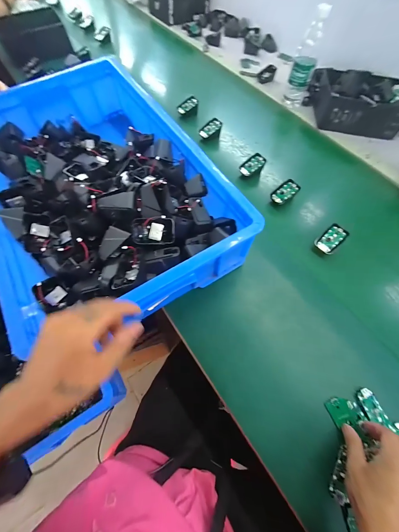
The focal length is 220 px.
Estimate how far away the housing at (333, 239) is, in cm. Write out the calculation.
Opposite edges: (342, 227), (318, 251)
True span ≈ 7.4 cm
Span in the image = √((342 - 318)² + (251 - 227)²) = 34 px
Depth = focal length · true span / span in the image = 220 · 7.4 / 34 = 47.9 cm
